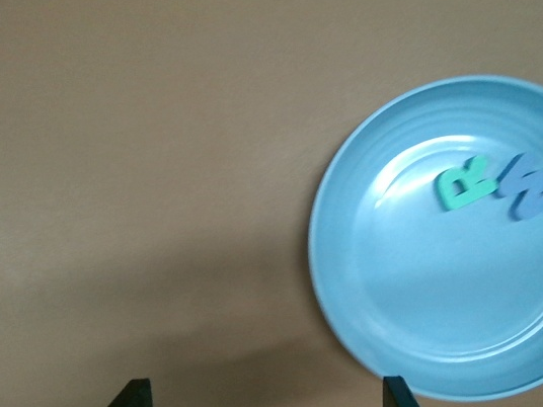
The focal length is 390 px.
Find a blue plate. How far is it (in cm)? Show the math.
Location: (464, 220)
Edge pixels: (462, 77), (462, 400)
Size in pixels = 400 - 77 = 323 px
Physical size ≈ 19.6 cm
Depth = focal length × physical size / size in pixels = 390 × 19.6 / 323 = 23.7 cm
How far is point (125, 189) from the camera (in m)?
0.259
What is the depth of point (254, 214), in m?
0.259
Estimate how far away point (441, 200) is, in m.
0.251
